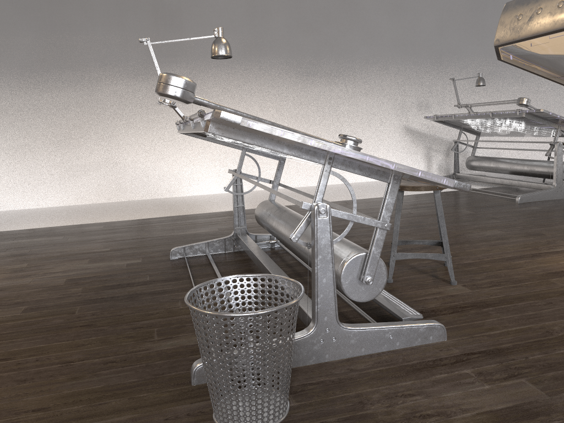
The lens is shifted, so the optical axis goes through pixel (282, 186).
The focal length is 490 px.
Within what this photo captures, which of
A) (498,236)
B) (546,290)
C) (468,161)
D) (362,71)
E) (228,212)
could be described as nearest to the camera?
(546,290)

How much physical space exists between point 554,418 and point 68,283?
8.27 feet

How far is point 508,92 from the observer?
7738mm

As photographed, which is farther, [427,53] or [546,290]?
[427,53]

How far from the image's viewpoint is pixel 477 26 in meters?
7.48

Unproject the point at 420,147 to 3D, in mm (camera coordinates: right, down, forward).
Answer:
(2111, -589, 7434)

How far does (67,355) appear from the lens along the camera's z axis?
1920 millimetres

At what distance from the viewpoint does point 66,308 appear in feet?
8.02

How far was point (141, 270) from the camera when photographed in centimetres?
308

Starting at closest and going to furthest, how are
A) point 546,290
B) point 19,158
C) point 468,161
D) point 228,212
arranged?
point 546,290, point 228,212, point 19,158, point 468,161

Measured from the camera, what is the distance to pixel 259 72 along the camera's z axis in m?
6.67

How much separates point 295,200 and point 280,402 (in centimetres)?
70

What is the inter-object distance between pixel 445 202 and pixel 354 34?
3075 mm

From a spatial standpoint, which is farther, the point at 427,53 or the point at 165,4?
the point at 427,53

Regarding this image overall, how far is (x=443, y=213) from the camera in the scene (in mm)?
2549

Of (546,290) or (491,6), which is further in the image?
(491,6)

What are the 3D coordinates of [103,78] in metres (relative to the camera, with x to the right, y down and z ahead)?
(-2.25, -1.36, 6.16)

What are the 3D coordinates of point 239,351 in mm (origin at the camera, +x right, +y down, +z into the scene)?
(-114, 443, 1308)

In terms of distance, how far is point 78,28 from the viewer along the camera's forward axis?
237 inches

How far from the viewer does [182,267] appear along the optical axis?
10.1ft

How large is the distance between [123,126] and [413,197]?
372 cm

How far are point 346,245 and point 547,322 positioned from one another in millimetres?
895

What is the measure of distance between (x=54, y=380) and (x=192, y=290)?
692mm
